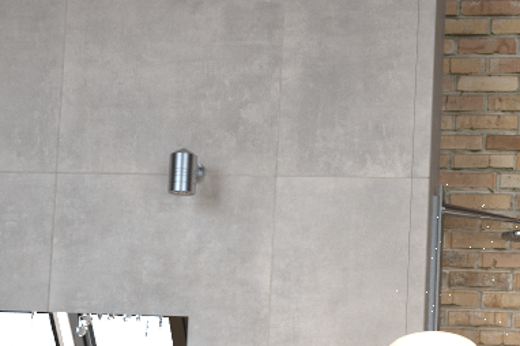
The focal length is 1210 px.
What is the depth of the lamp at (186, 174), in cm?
447.5
